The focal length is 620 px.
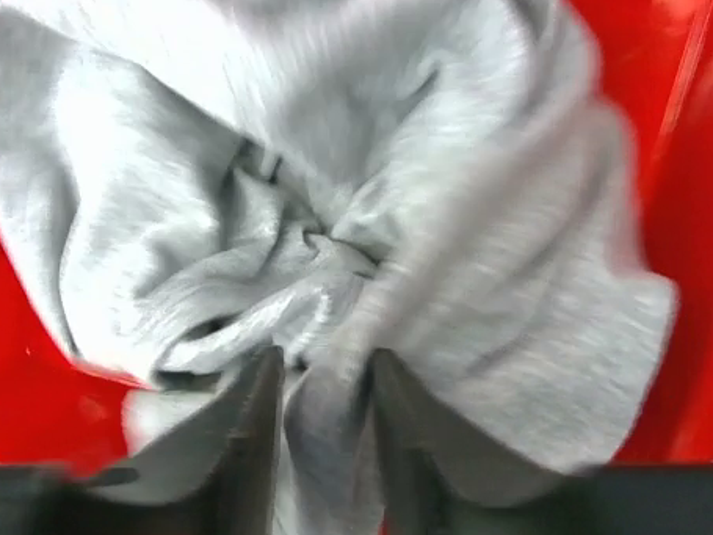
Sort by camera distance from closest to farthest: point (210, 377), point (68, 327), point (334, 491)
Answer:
point (334, 491) < point (210, 377) < point (68, 327)

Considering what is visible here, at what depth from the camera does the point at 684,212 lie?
0.221 metres

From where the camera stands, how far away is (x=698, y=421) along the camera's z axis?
187 mm

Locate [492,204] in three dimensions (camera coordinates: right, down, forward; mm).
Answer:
(37, -17, 167)

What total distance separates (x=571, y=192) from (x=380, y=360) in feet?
0.267

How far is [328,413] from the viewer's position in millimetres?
142

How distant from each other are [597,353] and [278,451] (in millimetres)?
89

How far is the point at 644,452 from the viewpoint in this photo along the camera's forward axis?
20.6 cm

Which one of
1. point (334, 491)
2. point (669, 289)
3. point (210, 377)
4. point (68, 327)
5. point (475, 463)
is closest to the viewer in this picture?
point (475, 463)

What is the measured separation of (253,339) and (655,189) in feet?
0.549

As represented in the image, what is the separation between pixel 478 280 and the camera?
165 millimetres

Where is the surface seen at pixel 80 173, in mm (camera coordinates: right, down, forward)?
(-96, -33, 211)

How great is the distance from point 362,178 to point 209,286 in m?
0.063

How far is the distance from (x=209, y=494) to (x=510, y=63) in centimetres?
14.7

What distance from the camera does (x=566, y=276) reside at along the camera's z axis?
17.4cm

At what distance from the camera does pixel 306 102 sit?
0.173m

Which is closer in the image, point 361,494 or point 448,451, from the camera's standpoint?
point 448,451

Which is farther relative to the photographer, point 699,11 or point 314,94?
point 699,11

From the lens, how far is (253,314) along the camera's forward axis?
0.191 metres

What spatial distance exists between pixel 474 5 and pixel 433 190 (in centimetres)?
5.2

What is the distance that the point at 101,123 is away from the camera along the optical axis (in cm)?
20.1

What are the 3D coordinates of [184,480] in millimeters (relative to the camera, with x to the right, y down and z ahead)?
(-20, 25, 70)

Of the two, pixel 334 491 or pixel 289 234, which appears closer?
pixel 334 491
